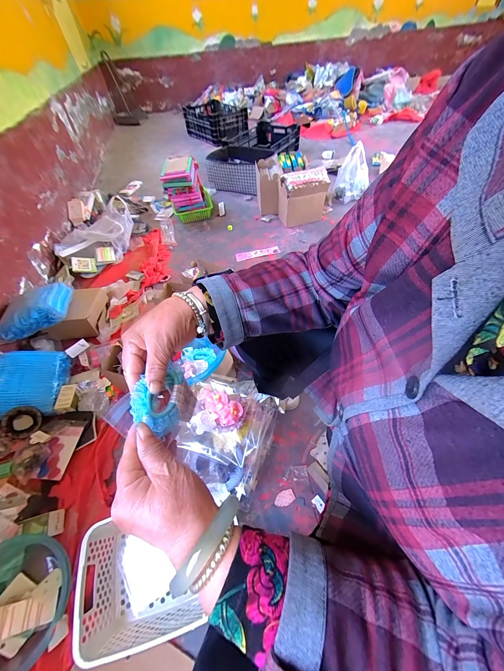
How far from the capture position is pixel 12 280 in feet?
3.201

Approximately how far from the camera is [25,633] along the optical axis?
492 millimetres

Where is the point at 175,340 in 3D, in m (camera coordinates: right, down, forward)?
(-0.086, 0.005, 0.268)

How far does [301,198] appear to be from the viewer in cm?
132.2

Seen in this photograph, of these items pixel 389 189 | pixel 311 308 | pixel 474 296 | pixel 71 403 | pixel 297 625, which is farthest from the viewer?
pixel 71 403

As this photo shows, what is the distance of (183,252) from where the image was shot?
1348 millimetres

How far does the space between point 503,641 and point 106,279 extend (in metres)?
1.524

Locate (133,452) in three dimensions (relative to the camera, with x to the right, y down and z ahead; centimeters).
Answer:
(-10.7, 10.6, 21.6)

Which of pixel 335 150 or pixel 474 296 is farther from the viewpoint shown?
pixel 335 150

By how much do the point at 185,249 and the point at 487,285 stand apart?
1417mm

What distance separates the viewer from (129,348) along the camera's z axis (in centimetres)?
26.5

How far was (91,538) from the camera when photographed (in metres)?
0.478

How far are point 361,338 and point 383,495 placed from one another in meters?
0.140

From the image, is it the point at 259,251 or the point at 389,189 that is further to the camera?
the point at 259,251

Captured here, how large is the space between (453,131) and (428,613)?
34.3 cm

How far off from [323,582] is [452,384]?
172 millimetres

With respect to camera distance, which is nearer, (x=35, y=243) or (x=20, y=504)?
(x=20, y=504)

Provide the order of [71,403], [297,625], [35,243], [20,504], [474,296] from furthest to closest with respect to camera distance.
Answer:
[35,243] > [71,403] > [20,504] > [297,625] > [474,296]

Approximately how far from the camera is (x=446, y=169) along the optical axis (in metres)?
0.172

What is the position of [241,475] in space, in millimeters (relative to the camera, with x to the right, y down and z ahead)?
(-21, 276, 471)

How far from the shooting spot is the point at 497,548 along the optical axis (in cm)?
13.4

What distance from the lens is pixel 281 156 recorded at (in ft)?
4.850

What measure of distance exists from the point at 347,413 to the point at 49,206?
187.0cm
